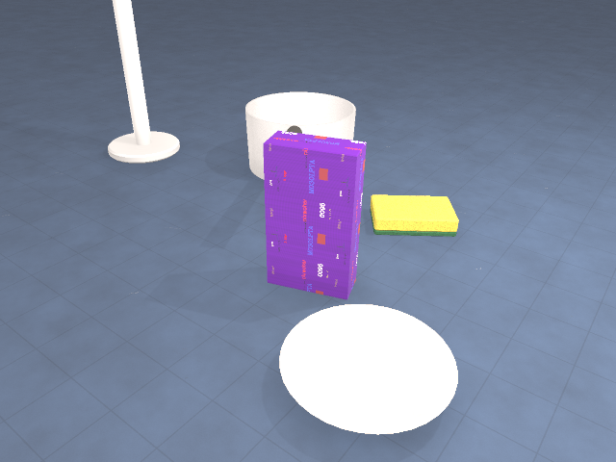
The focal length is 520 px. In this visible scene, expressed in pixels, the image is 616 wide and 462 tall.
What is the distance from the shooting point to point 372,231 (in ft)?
2.174

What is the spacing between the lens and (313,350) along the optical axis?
462 mm

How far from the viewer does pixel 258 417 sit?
1.347ft

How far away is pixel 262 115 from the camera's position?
85.4 centimetres

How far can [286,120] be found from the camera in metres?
0.886

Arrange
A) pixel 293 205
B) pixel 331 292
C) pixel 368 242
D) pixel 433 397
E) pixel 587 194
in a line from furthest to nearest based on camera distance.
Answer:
pixel 587 194 > pixel 368 242 > pixel 331 292 > pixel 293 205 > pixel 433 397

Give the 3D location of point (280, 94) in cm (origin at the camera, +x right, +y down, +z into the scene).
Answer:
(-4.6, -22.7, 86.1)

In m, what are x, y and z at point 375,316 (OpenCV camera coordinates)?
(0.064, 0.081, 0.490)

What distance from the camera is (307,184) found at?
488 millimetres

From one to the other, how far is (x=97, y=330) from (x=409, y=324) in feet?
0.971

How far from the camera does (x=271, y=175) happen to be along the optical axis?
49.6 centimetres

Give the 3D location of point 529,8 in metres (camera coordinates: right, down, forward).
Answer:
(1.094, -1.098, 2.547)

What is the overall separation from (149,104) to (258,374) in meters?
0.827

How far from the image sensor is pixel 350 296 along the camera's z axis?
54.5 cm

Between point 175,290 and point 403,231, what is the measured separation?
0.944 feet

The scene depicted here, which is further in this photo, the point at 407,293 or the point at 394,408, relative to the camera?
the point at 407,293

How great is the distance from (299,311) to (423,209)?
0.783 ft

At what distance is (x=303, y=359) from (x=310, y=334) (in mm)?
28

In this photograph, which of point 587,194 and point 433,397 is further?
point 587,194

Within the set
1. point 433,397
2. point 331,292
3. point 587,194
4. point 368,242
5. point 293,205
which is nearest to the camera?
point 433,397

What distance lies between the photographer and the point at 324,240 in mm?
512

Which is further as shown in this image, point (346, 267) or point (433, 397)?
point (346, 267)

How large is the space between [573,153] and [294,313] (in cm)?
65.0
